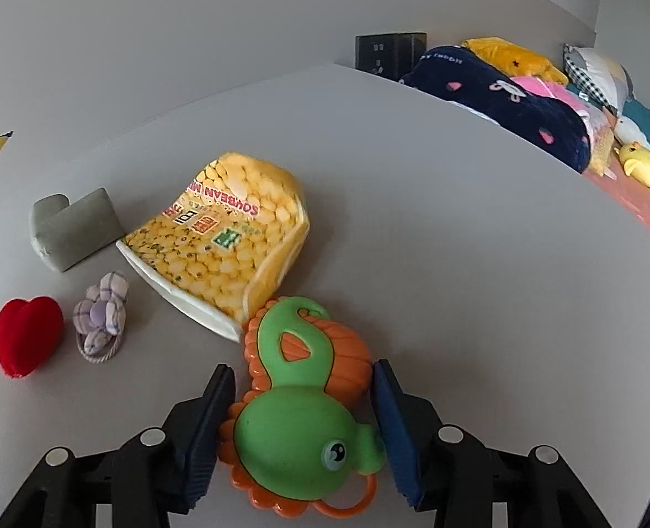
Input: How distant is the open yellow soybean bag at (229, 230) from the grey block at (75, 230)?
Output: 3.9 inches
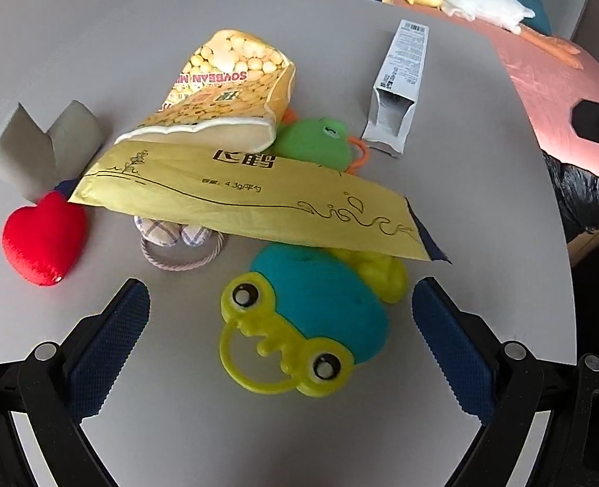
Input: How distant is the long yellow packet at (250, 196) from the grey table at (465, 201)?
Output: 4.8 inches
